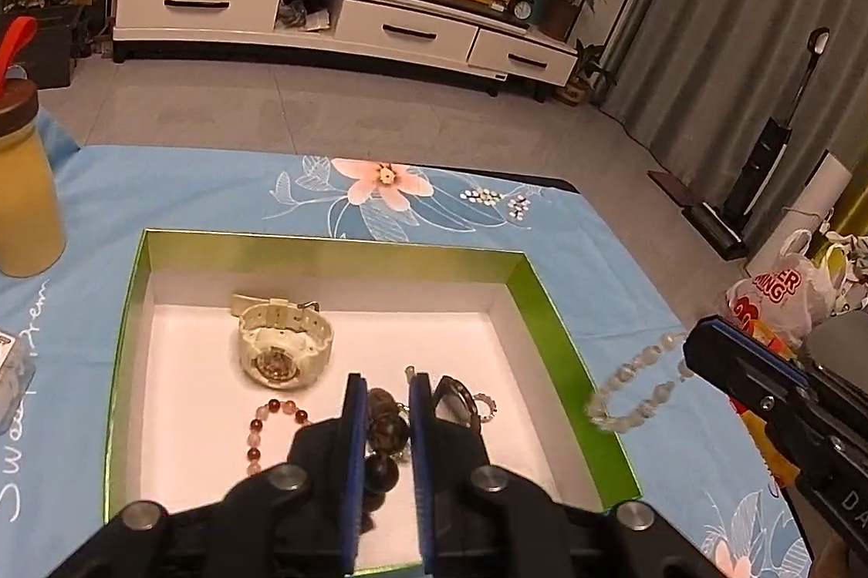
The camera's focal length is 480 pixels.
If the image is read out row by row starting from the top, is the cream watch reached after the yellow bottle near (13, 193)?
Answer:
yes
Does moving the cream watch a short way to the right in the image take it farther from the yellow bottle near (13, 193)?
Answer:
yes
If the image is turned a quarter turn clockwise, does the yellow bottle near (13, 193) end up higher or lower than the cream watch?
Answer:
higher
